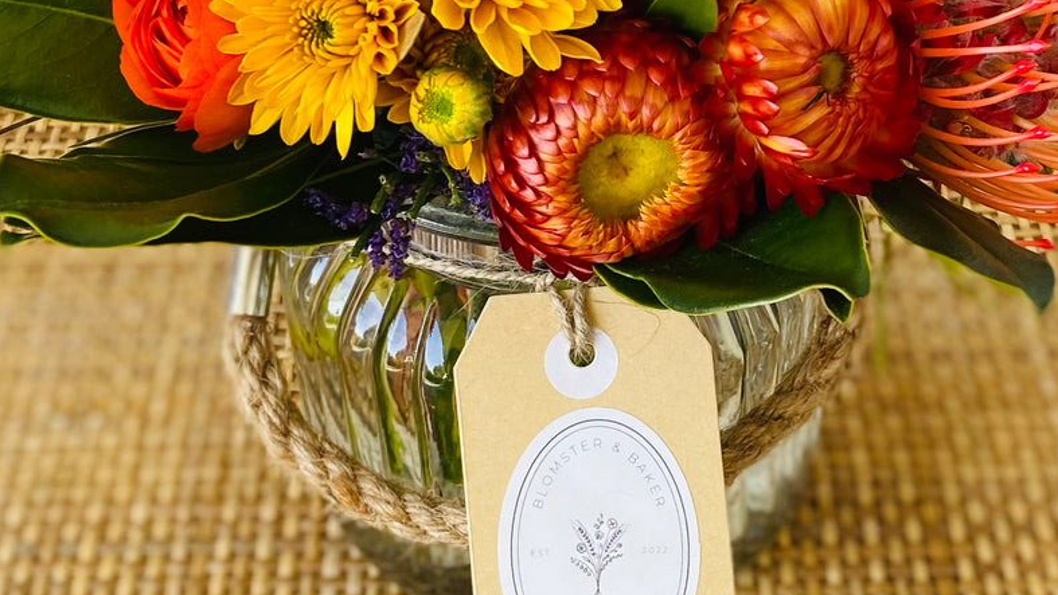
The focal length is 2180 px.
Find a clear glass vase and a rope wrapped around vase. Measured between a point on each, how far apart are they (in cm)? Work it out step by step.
Clear glass vase: at (413, 360), depth ≈ 42.2 cm
Rope wrapped around vase: at (433, 509), depth ≈ 43.5 cm
Difference across the image ≈ 3.2 cm
Depth difference = 43.5 - 42.2 = 1.3 cm
Distance = sqrt(difference across the image^2 + depth difference^2) = sqrt(3.2^2 + 1.3^2) = 3.5 cm
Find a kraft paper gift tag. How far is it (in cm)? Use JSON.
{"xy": [598, 535], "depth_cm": 41.1}
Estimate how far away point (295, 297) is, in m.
0.437
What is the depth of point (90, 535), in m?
0.515
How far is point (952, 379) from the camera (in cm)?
56.3
